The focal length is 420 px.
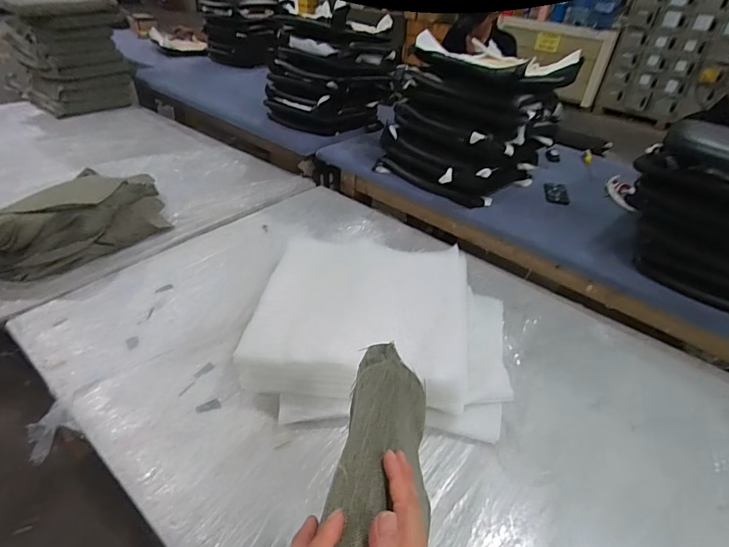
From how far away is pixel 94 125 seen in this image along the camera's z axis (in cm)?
229.8

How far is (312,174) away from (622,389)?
145.7cm

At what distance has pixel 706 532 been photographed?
0.79 m

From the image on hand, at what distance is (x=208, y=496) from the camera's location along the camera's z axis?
81.4 centimetres

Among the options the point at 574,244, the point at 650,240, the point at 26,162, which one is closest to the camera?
the point at 650,240

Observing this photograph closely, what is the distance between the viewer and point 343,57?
1783 millimetres

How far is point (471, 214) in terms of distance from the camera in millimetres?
1542

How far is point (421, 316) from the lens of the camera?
3.387 feet

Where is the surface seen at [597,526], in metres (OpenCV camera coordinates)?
(0.440, 0.477, 0.790)

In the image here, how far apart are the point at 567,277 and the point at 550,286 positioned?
64 millimetres

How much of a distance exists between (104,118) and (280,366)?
2.24m

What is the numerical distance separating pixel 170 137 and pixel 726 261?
2.33 meters

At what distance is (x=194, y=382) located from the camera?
1.01 metres

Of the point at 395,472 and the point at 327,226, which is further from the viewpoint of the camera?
the point at 327,226

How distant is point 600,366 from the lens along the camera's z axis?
111.8 cm

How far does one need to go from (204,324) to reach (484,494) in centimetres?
79.8

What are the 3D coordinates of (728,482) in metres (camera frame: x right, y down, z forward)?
(0.747, 0.429, 0.858)

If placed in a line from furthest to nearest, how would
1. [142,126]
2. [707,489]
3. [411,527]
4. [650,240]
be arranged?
[142,126] > [650,240] > [707,489] > [411,527]

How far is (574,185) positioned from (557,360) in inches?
34.32

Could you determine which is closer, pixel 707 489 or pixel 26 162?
pixel 707 489

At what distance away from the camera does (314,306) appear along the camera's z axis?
3.320ft

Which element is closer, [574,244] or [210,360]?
[210,360]

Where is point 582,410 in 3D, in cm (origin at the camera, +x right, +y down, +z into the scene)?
(52.1, 32.9, 100.3)
